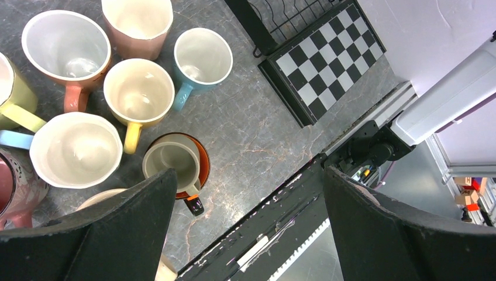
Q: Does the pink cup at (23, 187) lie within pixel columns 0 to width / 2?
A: yes
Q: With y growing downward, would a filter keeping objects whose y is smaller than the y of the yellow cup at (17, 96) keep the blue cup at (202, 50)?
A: yes
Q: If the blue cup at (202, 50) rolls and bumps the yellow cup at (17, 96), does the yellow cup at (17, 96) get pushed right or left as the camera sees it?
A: left
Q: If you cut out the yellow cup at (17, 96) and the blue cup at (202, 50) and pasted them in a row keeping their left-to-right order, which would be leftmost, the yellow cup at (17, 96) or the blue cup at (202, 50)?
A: the yellow cup
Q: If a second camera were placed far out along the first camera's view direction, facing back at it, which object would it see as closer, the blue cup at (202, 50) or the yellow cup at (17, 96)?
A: the blue cup
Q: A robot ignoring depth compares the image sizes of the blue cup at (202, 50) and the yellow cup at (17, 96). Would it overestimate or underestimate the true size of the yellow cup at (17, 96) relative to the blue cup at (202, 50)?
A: overestimate
